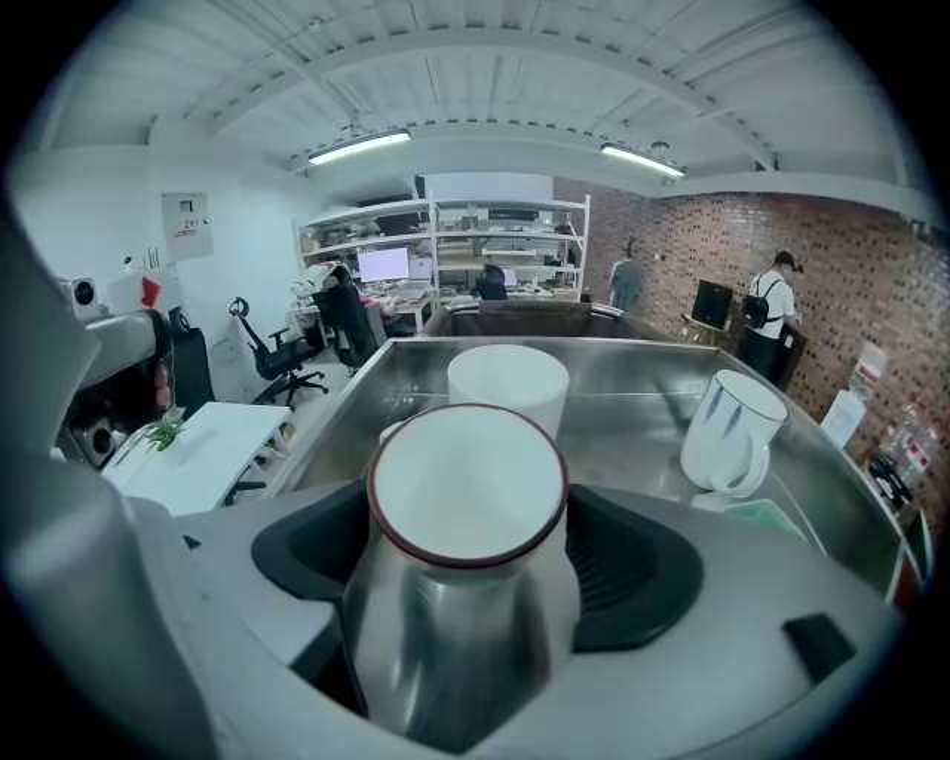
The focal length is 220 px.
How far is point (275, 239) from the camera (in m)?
2.036
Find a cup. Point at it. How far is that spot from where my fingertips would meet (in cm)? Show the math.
Where the fingertips would meet: at (453, 482), depth: about 10.7 cm
Cup: at (520, 379), depth: about 14.1 cm
Ahead = object depth - fingertip depth = 14.1 - 10.7 = 3.4 cm
Right of the fingertips: about 4.1 cm
Down from the fingertips: about -5.2 cm
Straight-line distance = sqrt(ahead^2 + right^2 + down^2) = sqrt(3.4^2 + 4.1^2 + (-5.2)^2) = 7.4 cm
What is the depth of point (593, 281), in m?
4.969
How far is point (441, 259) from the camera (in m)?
2.590
